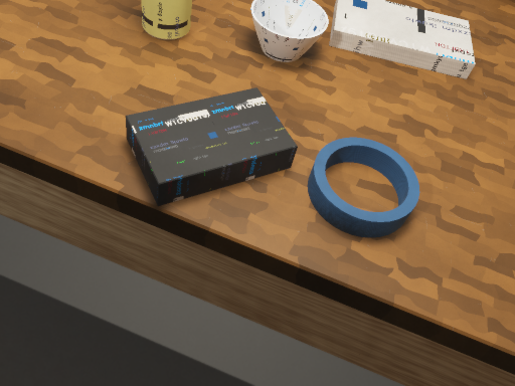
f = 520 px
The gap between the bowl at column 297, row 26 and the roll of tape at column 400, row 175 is 12.3 centimetres.
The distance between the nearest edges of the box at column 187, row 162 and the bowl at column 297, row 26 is 7.1 centimetres.
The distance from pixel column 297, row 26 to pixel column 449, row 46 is 18.0 centimetres.
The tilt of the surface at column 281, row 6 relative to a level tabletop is 68 degrees.
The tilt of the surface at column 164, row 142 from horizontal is 0 degrees.
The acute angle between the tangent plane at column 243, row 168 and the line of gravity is 0 degrees.
